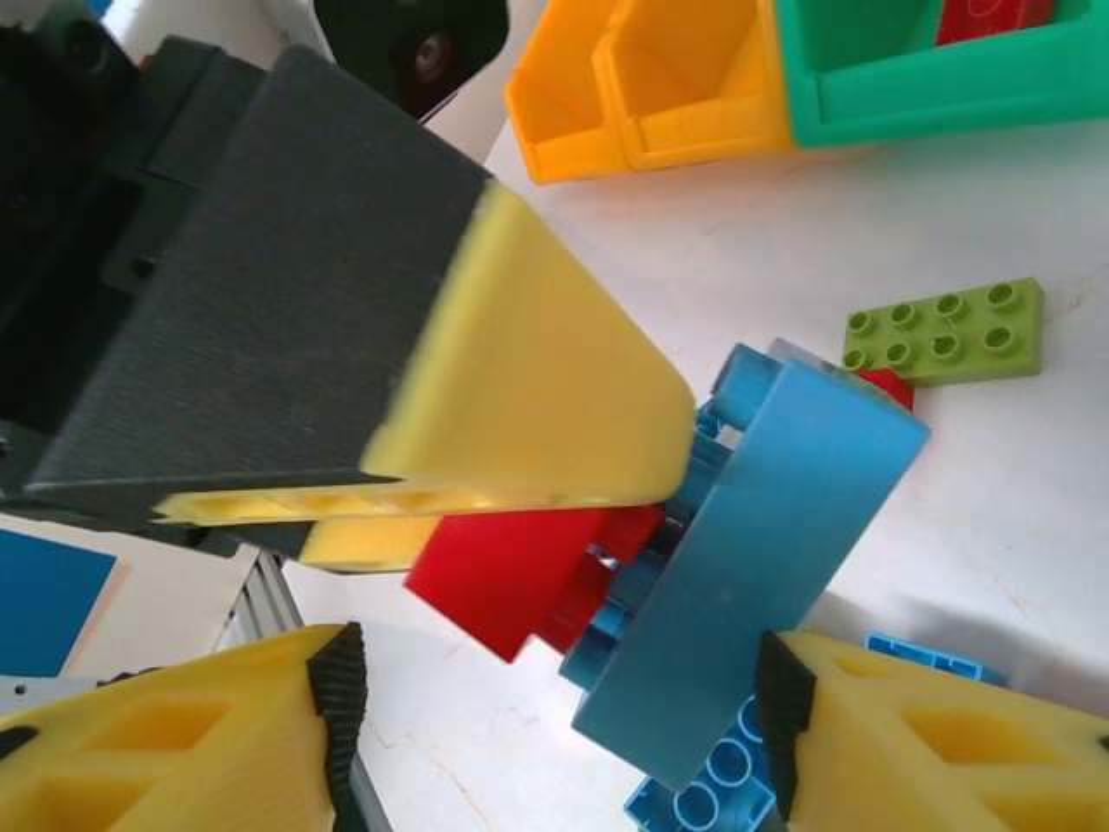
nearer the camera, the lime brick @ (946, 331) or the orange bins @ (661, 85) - the lime brick
